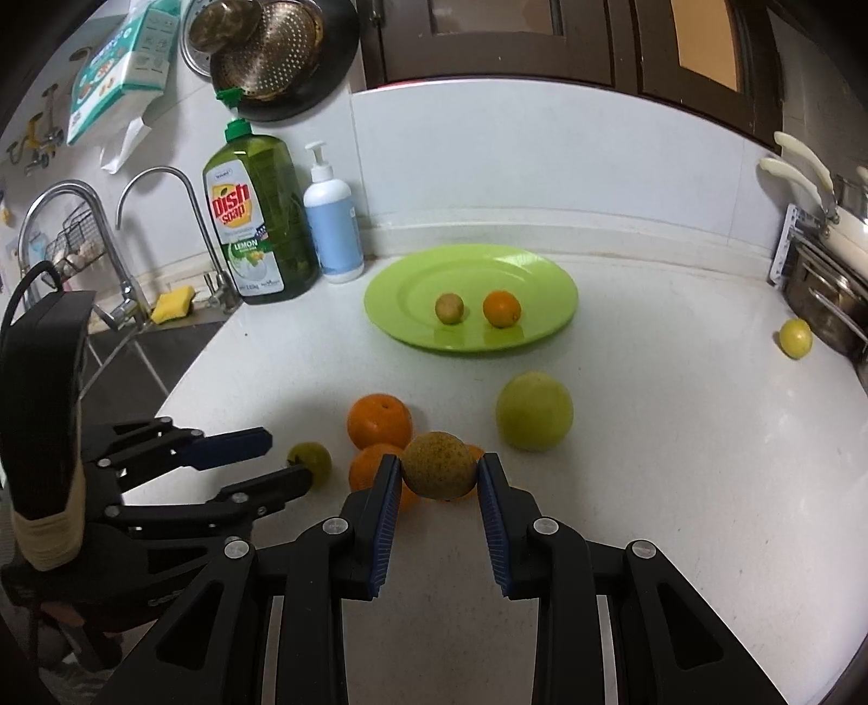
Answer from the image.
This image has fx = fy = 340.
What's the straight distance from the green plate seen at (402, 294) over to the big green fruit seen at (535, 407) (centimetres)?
~21.9 cm
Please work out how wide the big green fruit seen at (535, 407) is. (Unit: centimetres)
It's about 4.8 cm across.
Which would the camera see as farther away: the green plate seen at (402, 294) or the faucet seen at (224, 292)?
Farther: the faucet
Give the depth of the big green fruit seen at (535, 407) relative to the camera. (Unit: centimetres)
The big green fruit seen at (535, 407) sits about 18.9 cm away.
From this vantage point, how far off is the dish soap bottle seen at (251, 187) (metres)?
I'd estimate 0.292 m.
